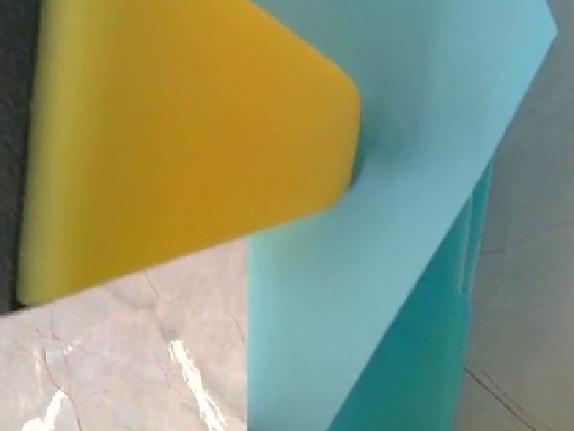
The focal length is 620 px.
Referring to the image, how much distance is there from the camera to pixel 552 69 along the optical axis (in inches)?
3.50

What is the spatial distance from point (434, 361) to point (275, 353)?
25 mm

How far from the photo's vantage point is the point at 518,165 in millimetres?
91

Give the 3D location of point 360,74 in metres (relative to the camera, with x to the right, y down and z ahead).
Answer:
(0.011, -0.021, 0.095)

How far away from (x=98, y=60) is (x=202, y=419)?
10.0 cm

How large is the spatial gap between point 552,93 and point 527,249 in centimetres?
2.2

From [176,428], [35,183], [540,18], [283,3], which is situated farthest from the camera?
[176,428]

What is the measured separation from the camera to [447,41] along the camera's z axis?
0.287 ft

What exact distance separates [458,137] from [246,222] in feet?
0.120

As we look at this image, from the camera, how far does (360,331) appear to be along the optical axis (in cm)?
9.5

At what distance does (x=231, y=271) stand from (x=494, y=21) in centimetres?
7.1

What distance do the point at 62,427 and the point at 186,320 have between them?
6.5cm

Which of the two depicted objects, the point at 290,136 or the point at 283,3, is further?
the point at 283,3

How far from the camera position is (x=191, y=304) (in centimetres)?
13.8

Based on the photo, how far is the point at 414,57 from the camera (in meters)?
0.090

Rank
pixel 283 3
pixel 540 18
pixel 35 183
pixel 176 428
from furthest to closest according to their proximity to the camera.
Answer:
pixel 176 428, pixel 283 3, pixel 540 18, pixel 35 183

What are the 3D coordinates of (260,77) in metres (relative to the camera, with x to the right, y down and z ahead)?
(-0.003, -0.013, 0.061)

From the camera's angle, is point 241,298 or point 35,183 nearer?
point 35,183

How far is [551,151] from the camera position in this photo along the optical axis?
8.8cm

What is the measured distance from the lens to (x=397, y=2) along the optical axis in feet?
0.306

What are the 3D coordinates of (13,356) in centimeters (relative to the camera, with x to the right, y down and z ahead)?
(-9.1, 4.7, 19.9)

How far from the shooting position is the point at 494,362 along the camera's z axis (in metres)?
0.090

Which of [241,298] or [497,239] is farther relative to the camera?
[241,298]
